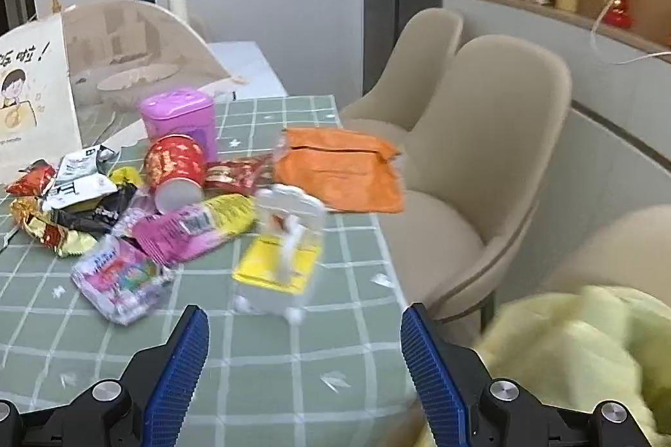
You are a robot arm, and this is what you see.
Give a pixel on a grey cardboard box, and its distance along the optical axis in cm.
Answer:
This photo doesn't show any grey cardboard box.
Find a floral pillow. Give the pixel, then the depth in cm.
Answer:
I don't see the floral pillow anywhere in the frame.
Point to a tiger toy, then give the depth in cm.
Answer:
The camera can't see the tiger toy from here.
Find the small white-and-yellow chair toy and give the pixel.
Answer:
(285, 245)
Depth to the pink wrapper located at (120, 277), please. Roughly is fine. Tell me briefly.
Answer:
Depth: 32 cm.
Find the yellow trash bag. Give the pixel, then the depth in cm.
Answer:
(620, 361), 17 cm
